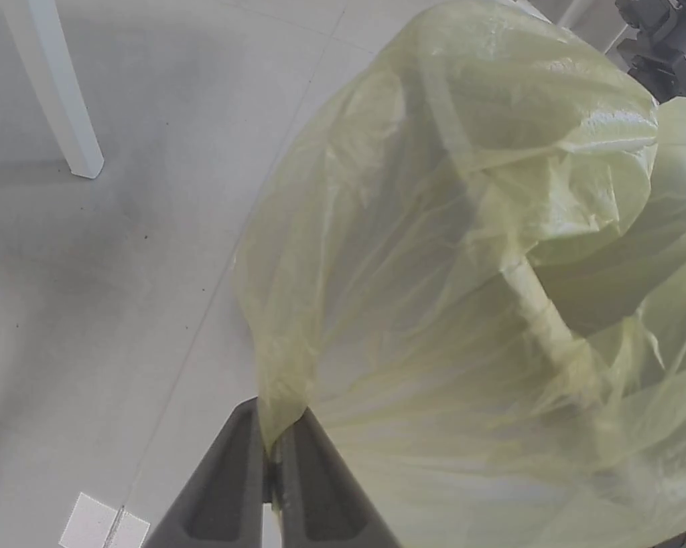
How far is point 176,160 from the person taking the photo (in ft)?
1.054

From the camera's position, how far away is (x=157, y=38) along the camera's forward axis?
0.372 metres

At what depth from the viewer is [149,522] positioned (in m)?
0.213

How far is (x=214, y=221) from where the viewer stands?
0.315m

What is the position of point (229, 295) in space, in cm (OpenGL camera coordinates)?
(-10.0, -2.1, -30.0)

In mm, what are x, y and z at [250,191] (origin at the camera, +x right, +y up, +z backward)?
(-93, 85, -341)

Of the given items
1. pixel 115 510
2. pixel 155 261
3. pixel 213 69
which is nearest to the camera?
pixel 115 510

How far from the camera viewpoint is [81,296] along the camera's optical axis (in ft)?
0.804

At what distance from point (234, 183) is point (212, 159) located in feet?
0.126

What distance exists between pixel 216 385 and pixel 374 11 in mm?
713

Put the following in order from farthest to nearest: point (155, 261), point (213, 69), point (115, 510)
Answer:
1. point (213, 69)
2. point (155, 261)
3. point (115, 510)

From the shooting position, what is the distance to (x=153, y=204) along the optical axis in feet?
0.975

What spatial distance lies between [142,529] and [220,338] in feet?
0.560

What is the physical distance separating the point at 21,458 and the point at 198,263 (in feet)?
0.751

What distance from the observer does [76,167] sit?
0.261 metres

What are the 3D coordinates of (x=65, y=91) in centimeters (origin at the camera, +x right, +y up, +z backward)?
(-20.8, 13.8, -18.6)

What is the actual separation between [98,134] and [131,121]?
0.041 meters

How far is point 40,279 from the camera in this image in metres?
0.233

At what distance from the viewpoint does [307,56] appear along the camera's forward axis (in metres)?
0.455

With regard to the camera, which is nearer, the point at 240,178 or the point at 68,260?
the point at 68,260

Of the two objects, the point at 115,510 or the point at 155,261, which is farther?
the point at 155,261

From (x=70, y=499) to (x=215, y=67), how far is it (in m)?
0.500
